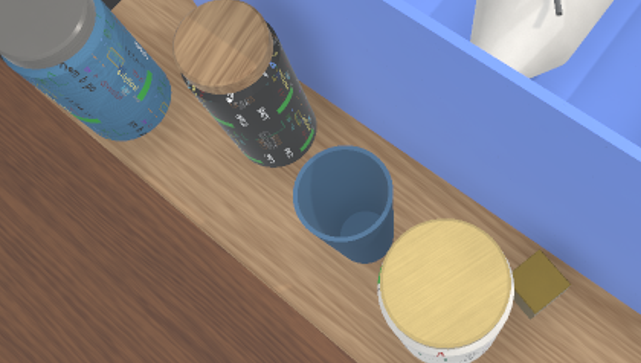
- distance camera the block at (x=537, y=284)
(in cm) A rough figure will do.
- 46 centimetres
- distance camera pixel (x=548, y=32)
(in cm) A rough figure will do.
- 47 centimetres
- distance camera the jar at (x=446, y=292)
(in cm) A rough figure will do.
- 36 centimetres
- distance camera pixel (x=589, y=148)
(in cm) A rough figure will do.
- 31 centimetres
